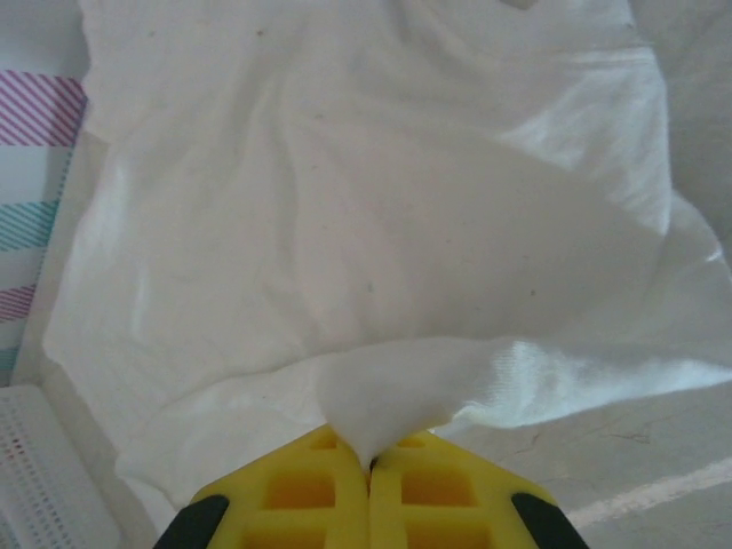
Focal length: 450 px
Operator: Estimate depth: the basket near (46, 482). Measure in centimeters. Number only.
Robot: 60.5
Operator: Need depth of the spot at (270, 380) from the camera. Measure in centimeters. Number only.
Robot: 37.0
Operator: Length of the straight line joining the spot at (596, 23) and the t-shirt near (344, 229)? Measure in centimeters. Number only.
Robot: 17.0
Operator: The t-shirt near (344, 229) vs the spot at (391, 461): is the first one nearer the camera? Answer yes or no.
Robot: no
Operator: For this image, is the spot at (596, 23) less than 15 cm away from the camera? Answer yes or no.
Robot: no
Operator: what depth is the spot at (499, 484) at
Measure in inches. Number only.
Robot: 2.6
